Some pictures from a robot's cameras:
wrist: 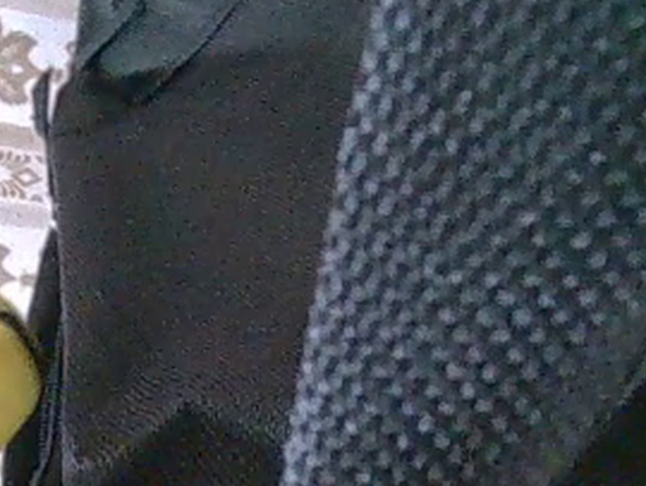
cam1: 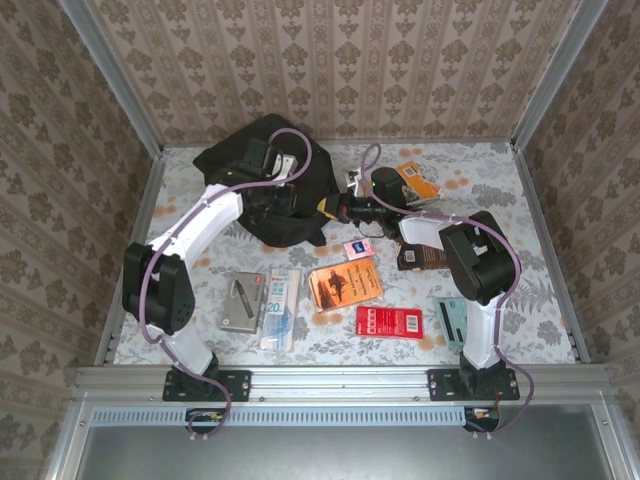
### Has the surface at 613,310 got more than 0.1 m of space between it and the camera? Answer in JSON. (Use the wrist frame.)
{"value": false}

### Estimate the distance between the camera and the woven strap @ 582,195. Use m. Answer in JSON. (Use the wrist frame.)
{"value_m": 0.063}

